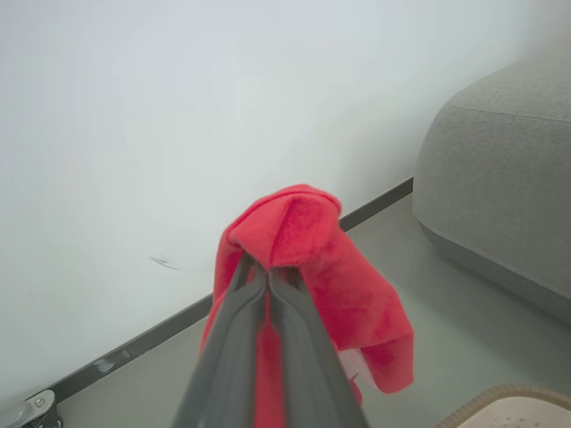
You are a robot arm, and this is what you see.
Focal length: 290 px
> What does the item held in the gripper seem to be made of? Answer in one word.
Fabric
> how much further back is the spot at (373, 213) compared to the spot at (119, 124)
Give it in cm.
37.7 cm
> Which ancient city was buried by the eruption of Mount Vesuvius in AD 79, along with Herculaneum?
Pompeii
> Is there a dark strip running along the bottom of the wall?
Yes, a dark grey strip runs along the base of the wall.
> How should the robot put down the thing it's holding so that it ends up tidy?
Lower it slowly and spread it flat
> The spot at (161, 213) is how far from the camera? Give it in cm.
49.3 cm
